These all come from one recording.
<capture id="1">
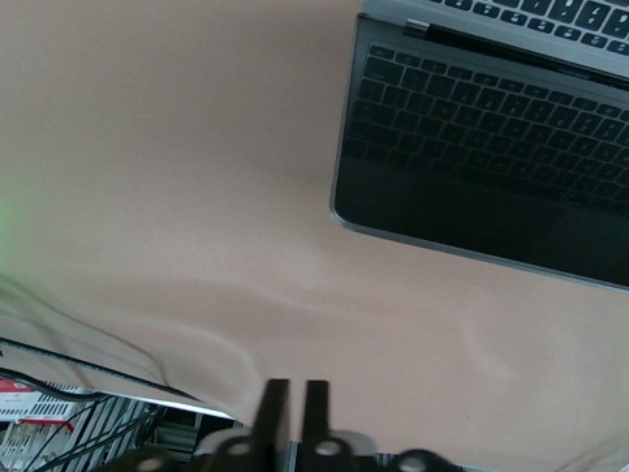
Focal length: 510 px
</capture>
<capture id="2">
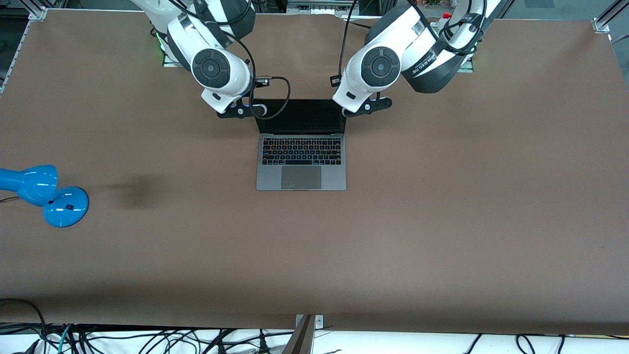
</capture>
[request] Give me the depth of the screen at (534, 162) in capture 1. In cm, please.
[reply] 23.7 cm
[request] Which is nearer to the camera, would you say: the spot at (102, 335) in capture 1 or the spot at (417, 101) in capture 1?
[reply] the spot at (417, 101) in capture 1
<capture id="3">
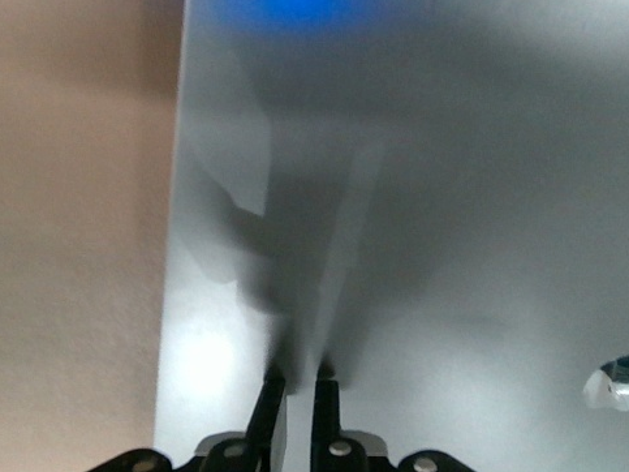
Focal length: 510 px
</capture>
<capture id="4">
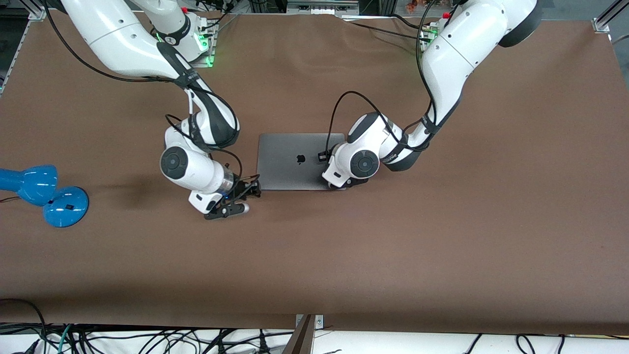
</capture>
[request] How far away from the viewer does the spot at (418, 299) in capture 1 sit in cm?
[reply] 49.4 cm
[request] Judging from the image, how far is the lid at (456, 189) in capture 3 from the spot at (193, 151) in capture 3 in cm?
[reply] 6.5 cm
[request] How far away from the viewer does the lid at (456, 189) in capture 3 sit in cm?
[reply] 12.6 cm
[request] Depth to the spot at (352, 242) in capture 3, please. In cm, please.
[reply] 13.4 cm
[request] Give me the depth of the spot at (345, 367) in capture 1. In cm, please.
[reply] 57.5 cm
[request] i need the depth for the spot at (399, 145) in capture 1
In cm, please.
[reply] 22.2 cm
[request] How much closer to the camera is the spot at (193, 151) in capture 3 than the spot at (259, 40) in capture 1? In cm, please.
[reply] 22.8 cm
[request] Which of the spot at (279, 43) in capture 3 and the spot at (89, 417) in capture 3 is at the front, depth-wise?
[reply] the spot at (279, 43) in capture 3
